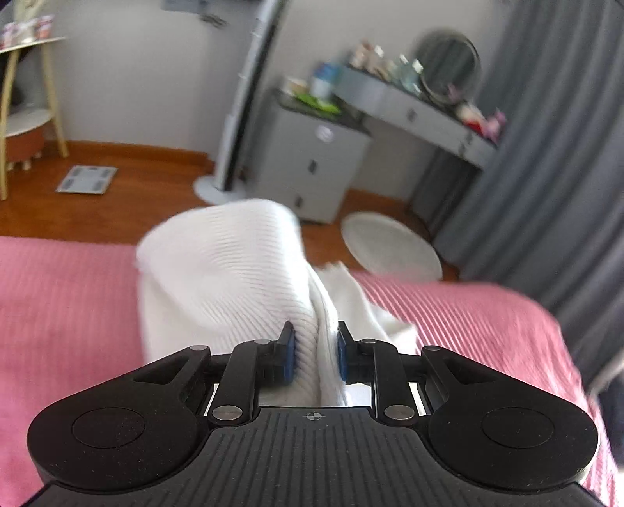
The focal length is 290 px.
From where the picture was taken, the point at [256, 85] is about 105.1 centimetres away.
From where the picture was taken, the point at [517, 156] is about 117.5 centimetres away.
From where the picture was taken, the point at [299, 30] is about 106.0 centimetres away.
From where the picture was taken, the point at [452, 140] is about 122.3 centimetres away.
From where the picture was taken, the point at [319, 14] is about 101.7 centimetres away.
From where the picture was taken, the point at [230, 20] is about 101.4 centimetres away.
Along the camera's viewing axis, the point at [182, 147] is 143.6 centimetres out.
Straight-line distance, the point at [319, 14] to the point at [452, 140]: 89.1 centimetres.
